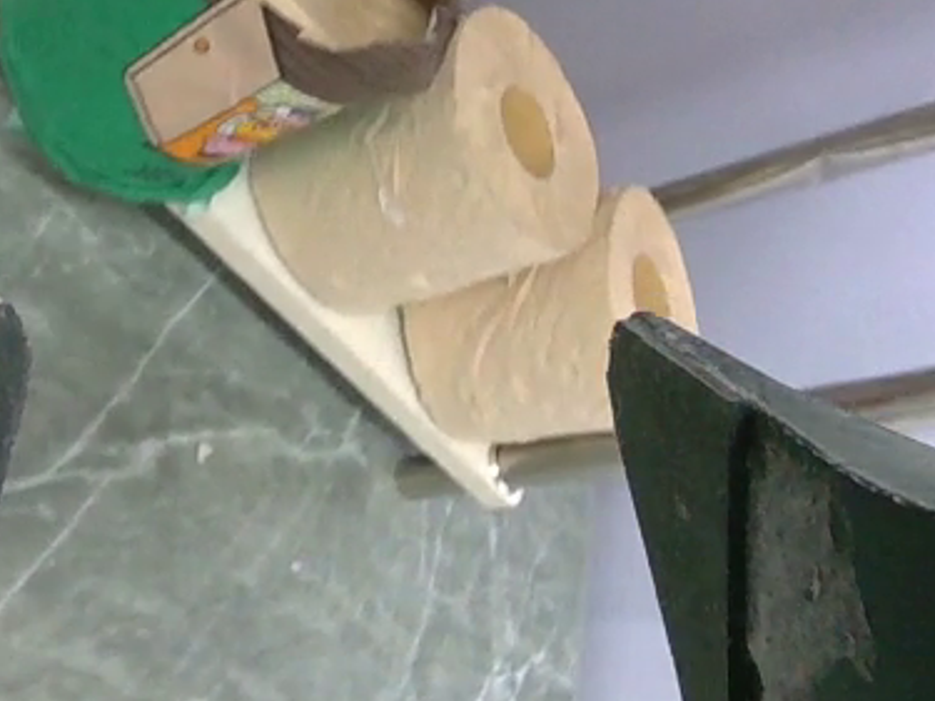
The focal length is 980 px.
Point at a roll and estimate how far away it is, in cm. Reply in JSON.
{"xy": [455, 185], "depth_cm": 36.1}
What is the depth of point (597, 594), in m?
0.715
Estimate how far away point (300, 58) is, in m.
0.298
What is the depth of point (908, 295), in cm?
65.3
